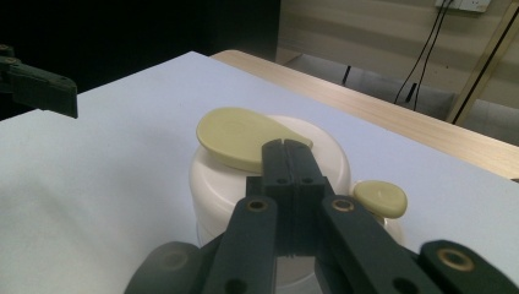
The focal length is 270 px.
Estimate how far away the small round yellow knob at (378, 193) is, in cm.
10.8
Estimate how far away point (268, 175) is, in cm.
8.0
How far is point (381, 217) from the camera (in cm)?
11.2
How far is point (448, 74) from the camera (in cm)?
118.4
